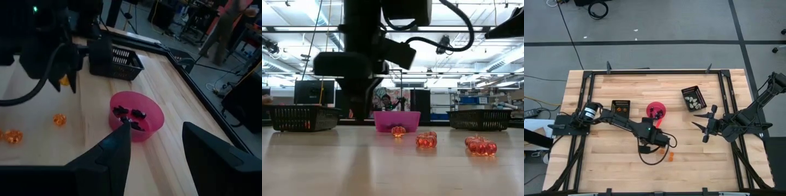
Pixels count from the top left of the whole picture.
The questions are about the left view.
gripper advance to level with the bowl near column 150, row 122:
26.5 cm.
